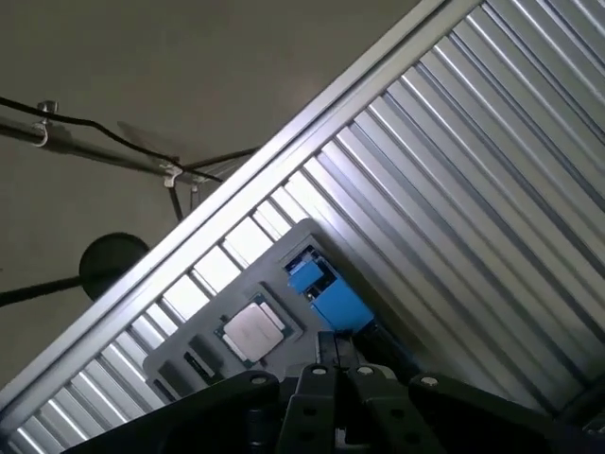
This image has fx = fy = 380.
Distance from camera to the spot at (x=458, y=25): does it exceed 70 centimetres? Return JSON. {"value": false}
So how far away from us is the spot at (x=200, y=376) in this picture? Report lengths in centimetres. Return JSON. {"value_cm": 32.2}
If you stretched a string from the spot at (x=17, y=24) straight to the spot at (x=298, y=324), how long would it be? Report lengths in centimetres. Return JSON. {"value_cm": 142.5}
Does the spot at (x=17, y=24) or the spot at (x=298, y=324) sit farther from the camera? Return JSON. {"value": "spot at (x=17, y=24)"}
Where along the depth axis is the spot at (x=101, y=374), counting from the camera? Report lengths in centimetres. Return JSON. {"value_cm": 34.4}
